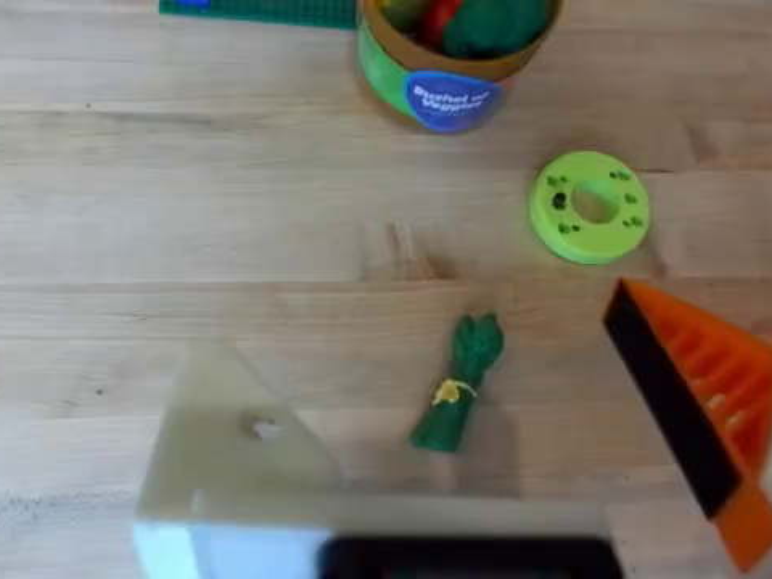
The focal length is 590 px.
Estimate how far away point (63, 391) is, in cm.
38.7
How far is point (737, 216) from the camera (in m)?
0.484
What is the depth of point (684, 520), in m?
0.394
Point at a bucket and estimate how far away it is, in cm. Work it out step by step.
Pixel: (438, 90)
Opposite edges: (359, 66), (523, 66)
Size in pixels = 523 - 359 = 164 px
Real size ≈ 11.6 cm
Distance from the camera = focal length × real size / size in pixels = 590 × 11.6 / 164 = 41.7 cm
